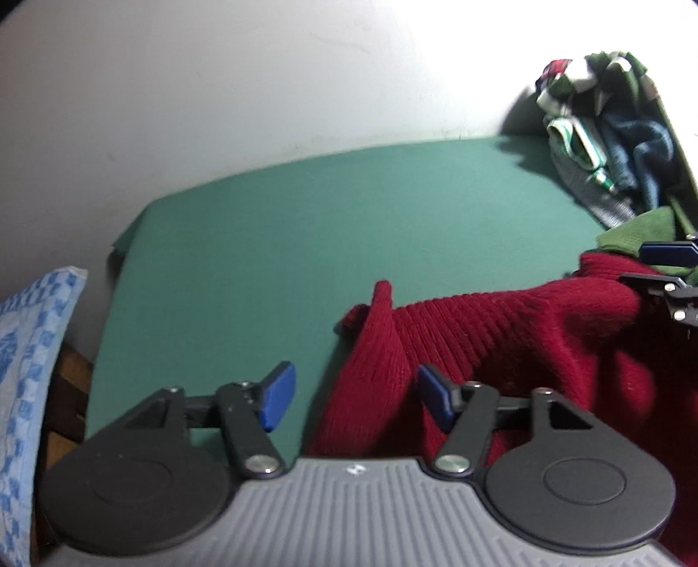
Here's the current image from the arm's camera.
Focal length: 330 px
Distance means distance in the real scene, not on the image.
Input: How far is pixel column 485, row 406 to pixel column 503, row 211? Roughly is fine.
Output: 235 mm
Input: Can you measure pixel column 368, row 245 to pixel column 543, row 169? Roughly is fine.
Output: 246 mm
Input: Tell me the distance from the camera to pixel column 622, row 244. Roughly is fine.
Output: 207 mm
